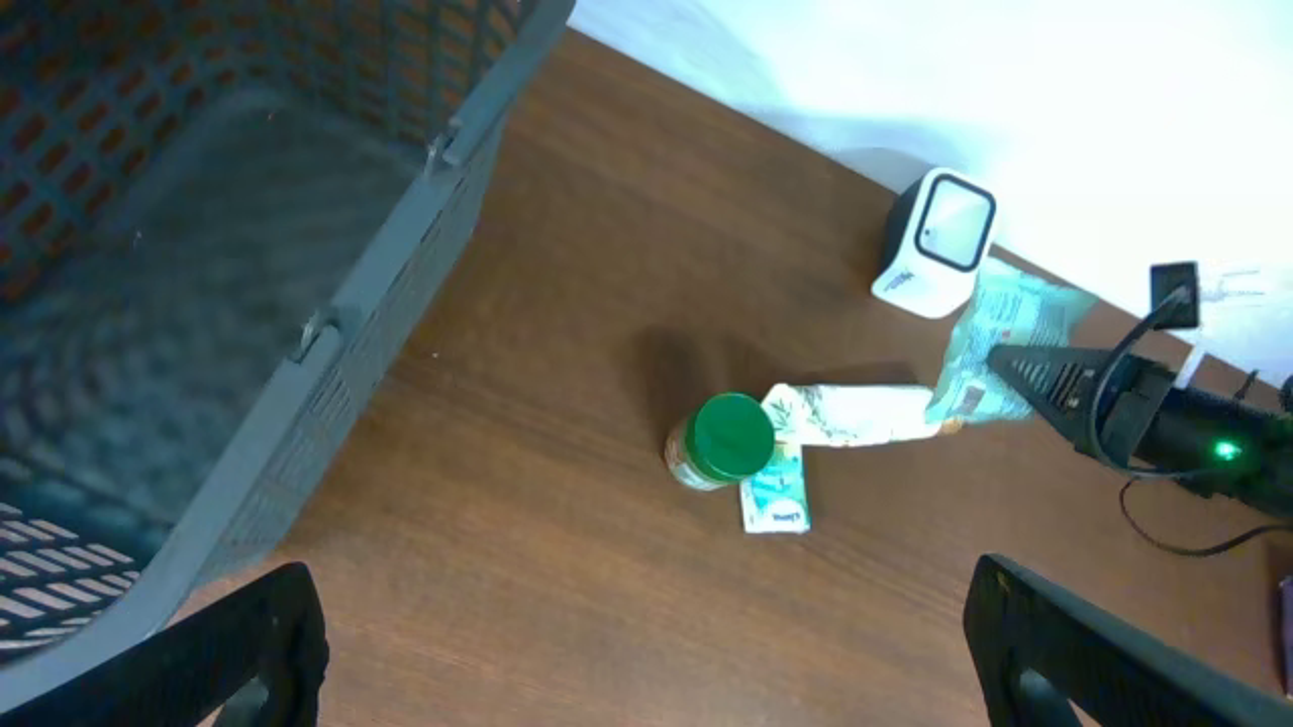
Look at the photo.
Question: Which side edge of the image is the teal packet at [1025, 312] not close to, left or right?
1: left 2: right
Answer: 1

Question: If the wrist turned the camera toward the white barcode scanner, would it be turning right or left?
1: right 2: left
Answer: 1

Question: To slide the white barcode scanner away from the jar, which way should I push it, right or left, from the camera's view?
1: left 2: right
Answer: 2

Question: If a robot wrongly reported which side of the teal packet at [1025, 312] the jar is on, what did it report, left or right?
1: left 2: right
Answer: 2

